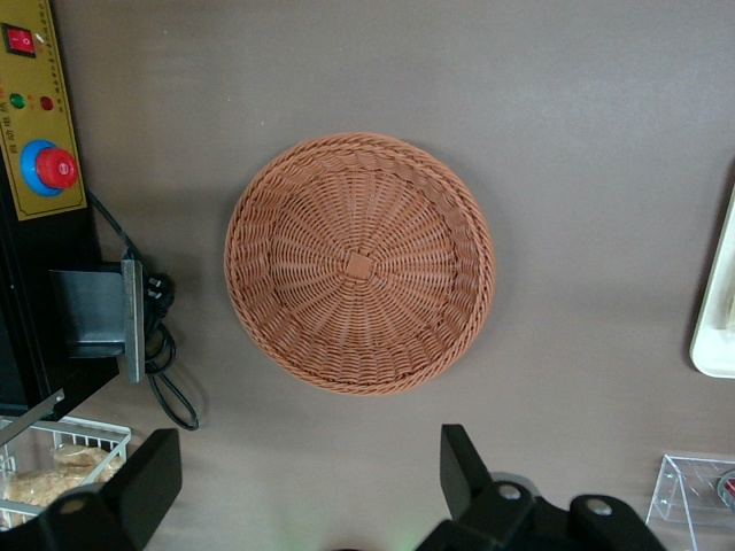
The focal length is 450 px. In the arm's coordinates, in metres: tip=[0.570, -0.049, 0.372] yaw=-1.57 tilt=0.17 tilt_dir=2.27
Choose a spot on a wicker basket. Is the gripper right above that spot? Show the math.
Wicker basket: at (361, 263)
Spot straight below the gripper: (398, 242)
Error right in the image: about -0.044 m
Error up in the image: about -0.025 m
Image right, in the arm's axes = (cos(yaw), sin(yaw)) = (cos(-1.57), sin(-1.57)) = (0.001, -1.000)
Image up, in the arm's axes = (-sin(yaw), cos(yaw)) = (1.000, 0.001)
Move = error right * image right + error up * image up = -0.044 * (0.001, -1.000) + (-0.025) * (1.000, 0.001) = (-0.025, 0.044) m
Goal = tip + move = (0.570, -0.049) + (-0.025, 0.044) = (0.545, -0.005) m
Distance to move = sqrt((-0.025)^2 + 0.044^2) = 0.051 m
Lined up (within 0.02 m)? 0.051 >= 0.02, so no
